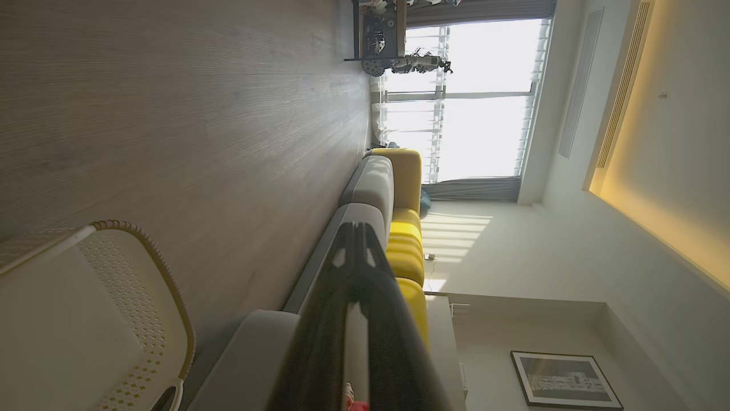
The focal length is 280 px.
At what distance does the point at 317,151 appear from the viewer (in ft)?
5.25

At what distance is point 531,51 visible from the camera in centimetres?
357.5

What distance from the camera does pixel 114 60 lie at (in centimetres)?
45.7

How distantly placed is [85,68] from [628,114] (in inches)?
161.16

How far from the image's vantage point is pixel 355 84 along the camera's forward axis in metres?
2.67

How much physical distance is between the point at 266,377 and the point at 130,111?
0.57 meters

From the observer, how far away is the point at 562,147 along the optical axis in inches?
147.91

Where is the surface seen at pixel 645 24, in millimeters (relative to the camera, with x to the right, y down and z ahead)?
(2745, -1685, 2505)

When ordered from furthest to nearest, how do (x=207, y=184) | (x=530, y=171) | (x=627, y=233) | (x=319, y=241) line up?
(x=530, y=171) → (x=627, y=233) → (x=319, y=241) → (x=207, y=184)

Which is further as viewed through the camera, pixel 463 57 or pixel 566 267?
pixel 463 57

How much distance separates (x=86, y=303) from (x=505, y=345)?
281.8 centimetres

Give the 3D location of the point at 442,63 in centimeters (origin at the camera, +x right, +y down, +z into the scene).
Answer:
(90.7, -151.6, 312.2)

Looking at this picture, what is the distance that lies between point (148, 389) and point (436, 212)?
3806 millimetres

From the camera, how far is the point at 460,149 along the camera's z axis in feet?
13.50

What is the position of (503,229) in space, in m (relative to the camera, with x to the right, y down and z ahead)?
(1.833, 0.409, 3.590)

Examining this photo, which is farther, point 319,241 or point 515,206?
point 515,206

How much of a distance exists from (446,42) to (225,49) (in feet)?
11.48

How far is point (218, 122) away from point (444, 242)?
9.564 ft

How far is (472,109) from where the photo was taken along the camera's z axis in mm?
3900

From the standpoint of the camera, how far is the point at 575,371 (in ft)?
7.05

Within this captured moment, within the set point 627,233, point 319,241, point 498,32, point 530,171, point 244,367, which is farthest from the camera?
point 530,171

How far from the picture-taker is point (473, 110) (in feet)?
12.79
